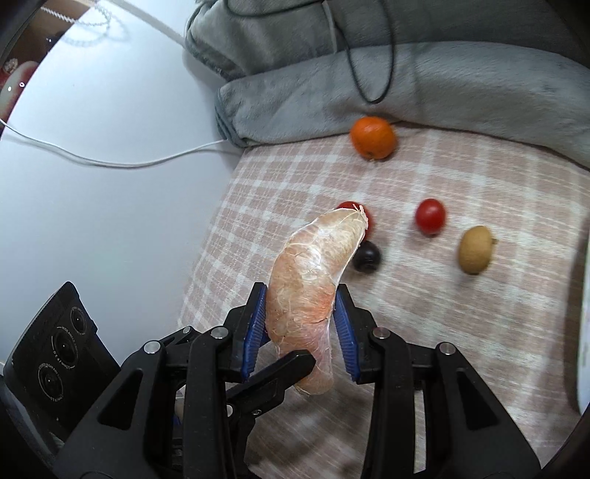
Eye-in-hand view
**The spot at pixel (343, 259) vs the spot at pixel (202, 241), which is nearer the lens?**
the spot at pixel (343, 259)

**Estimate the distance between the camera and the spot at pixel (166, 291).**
0.310 m

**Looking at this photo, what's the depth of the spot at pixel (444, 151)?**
0.154 m

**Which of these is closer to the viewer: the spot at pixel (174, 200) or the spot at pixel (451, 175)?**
the spot at pixel (451, 175)

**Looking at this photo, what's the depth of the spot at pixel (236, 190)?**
0.312 m

